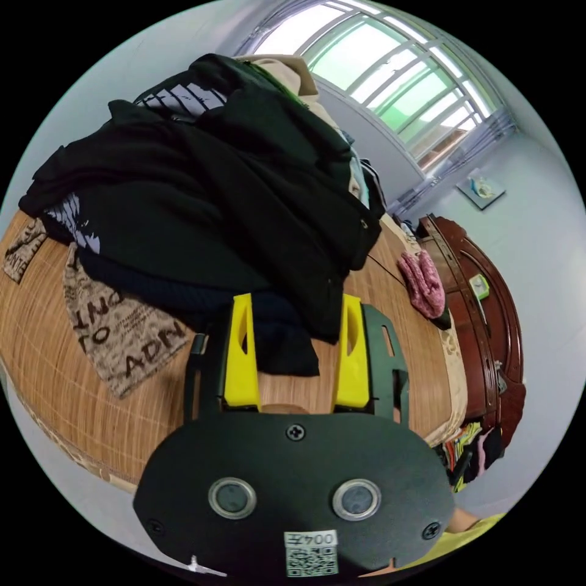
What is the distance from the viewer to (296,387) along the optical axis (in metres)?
0.270

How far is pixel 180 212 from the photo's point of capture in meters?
0.151

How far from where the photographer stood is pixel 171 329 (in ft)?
0.642

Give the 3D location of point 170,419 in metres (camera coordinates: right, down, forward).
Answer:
(-0.159, 0.154, 0.150)

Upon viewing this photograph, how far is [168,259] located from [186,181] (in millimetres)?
95

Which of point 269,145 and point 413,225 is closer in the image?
point 269,145

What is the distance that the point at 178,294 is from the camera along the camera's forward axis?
17.7cm

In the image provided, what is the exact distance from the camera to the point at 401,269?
2.753 ft

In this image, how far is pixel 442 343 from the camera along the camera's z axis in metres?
0.865

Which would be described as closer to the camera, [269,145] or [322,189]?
[269,145]

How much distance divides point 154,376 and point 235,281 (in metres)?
0.170

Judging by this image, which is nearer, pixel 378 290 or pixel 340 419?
pixel 340 419

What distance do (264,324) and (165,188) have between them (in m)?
0.215

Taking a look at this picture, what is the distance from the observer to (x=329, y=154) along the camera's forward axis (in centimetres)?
21.4

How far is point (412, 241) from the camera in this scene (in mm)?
1406

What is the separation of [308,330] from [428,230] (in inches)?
78.79

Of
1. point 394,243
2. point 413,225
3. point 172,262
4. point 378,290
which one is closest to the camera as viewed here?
point 172,262

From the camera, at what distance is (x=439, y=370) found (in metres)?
0.684

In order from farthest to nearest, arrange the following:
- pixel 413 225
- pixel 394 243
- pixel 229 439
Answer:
pixel 413 225, pixel 394 243, pixel 229 439

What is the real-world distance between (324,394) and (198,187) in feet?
1.241

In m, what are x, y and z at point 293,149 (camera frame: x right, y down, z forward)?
(-0.001, -0.200, 0.180)

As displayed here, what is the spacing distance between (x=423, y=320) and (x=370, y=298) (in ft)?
1.775

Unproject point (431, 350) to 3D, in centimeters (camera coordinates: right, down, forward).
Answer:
(71.2, 26.9, 70.0)
